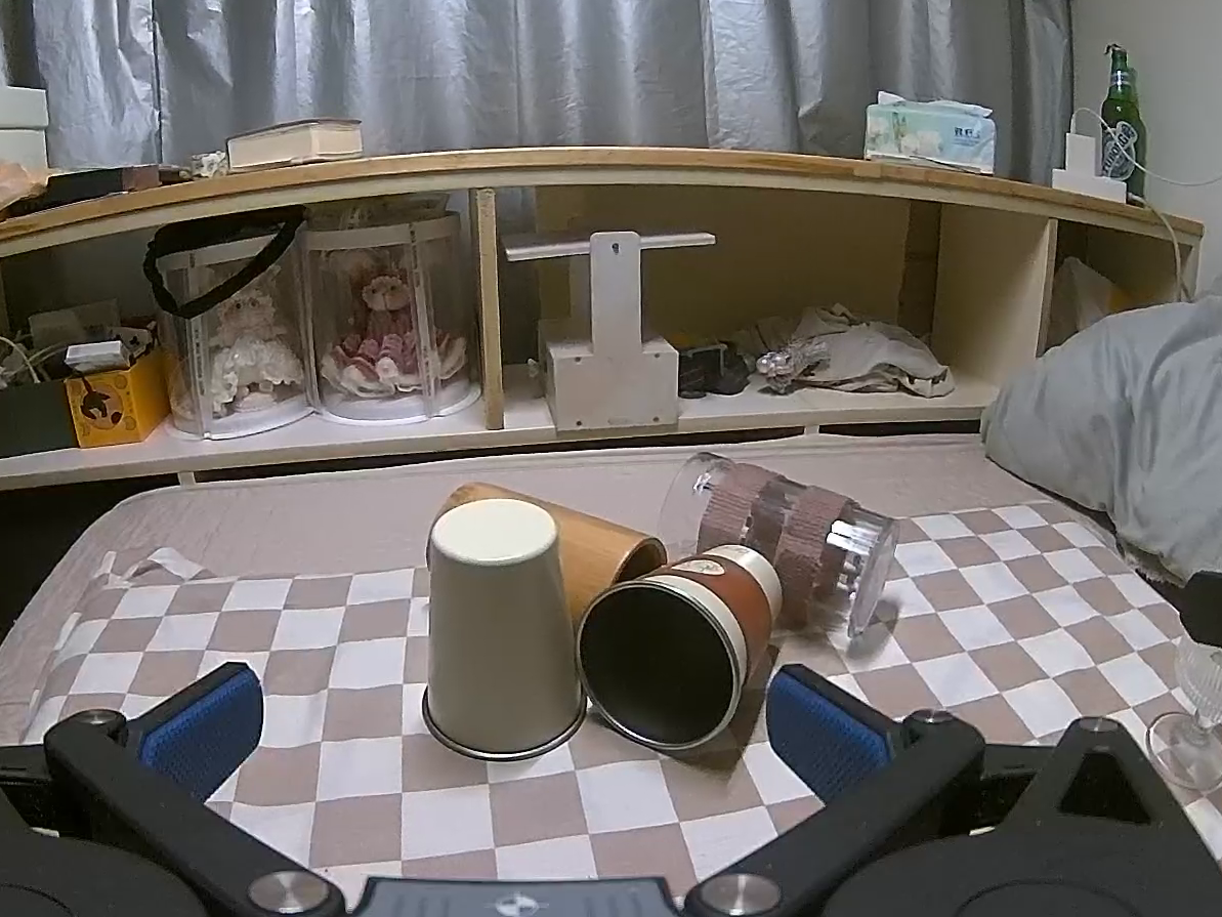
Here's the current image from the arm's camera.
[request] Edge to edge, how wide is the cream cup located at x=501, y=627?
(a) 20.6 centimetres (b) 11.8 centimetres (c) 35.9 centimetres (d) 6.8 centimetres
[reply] d
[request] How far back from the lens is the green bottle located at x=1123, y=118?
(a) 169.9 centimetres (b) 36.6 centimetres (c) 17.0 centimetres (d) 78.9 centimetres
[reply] d
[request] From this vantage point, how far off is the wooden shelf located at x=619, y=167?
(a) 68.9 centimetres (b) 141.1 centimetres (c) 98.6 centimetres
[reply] a
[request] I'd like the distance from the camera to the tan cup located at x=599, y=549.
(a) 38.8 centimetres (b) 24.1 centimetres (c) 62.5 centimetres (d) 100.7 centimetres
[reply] a
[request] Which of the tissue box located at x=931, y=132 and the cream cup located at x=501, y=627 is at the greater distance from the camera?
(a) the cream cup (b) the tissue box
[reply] b
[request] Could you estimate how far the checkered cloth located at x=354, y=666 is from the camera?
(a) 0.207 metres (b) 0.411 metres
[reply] b
